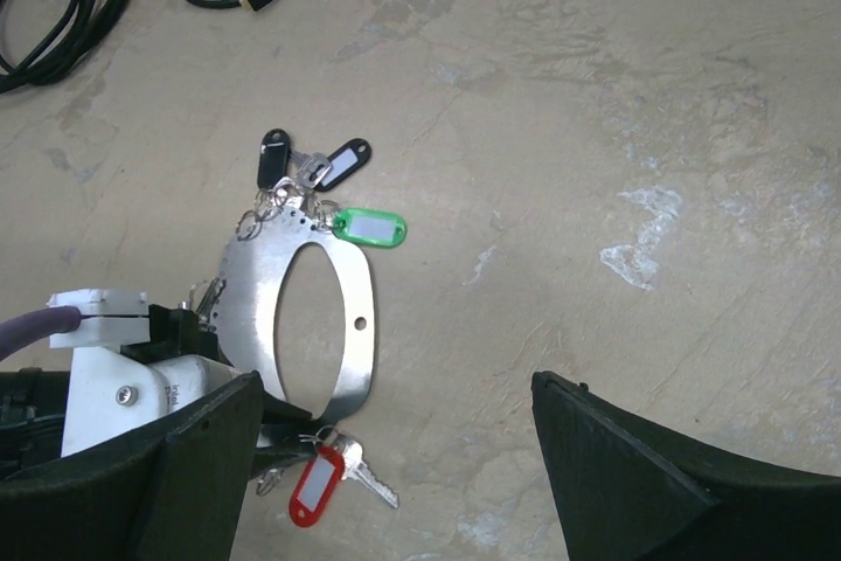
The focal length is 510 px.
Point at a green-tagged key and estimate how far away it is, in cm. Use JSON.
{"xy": [367, 226], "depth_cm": 32.9}
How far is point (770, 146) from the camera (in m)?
0.272
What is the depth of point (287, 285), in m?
0.339
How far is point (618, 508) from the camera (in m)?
0.089
